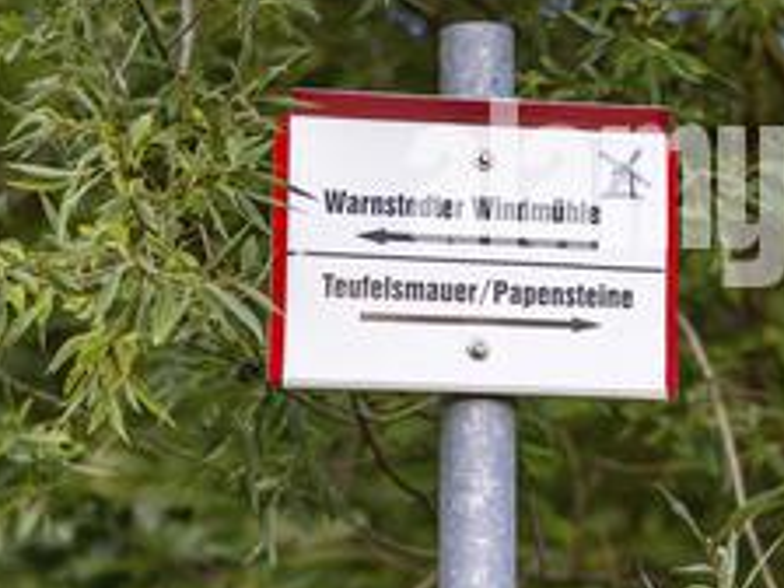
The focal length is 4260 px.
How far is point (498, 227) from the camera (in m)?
3.513
